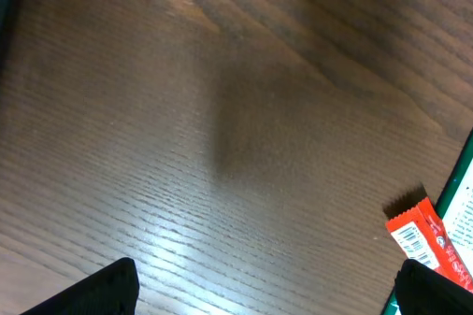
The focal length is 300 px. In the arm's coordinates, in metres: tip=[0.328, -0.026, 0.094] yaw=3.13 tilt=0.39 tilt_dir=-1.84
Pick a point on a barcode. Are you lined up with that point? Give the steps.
Barcode: at (408, 237)
Going straight down, the gripper lands at: (247, 207)
Error right in the image ≈ 0.102 m
Error up in the image ≈ -0.017 m
Image right, in the arm's axes = (cos(yaw), sin(yaw)) = (cos(3.13), sin(3.13)) = (-1.000, 0.012)
Image up, in the arm's axes = (-sin(yaw), cos(yaw)) = (-0.012, -1.000)
Move = error right · image right + error up · image up = 0.102 · (-1.000, 0.012) + (-0.017) · (-0.012, -1.000) = (-0.102, 0.018) m
Target = tip + move = (0.328, -0.026) + (-0.102, 0.018) = (0.226, -0.008) m
Distance to move = √((-0.102)² + 0.018²) = 0.104 m
Lined up (within 0.02 m)? 0.104 ≥ 0.02, so no
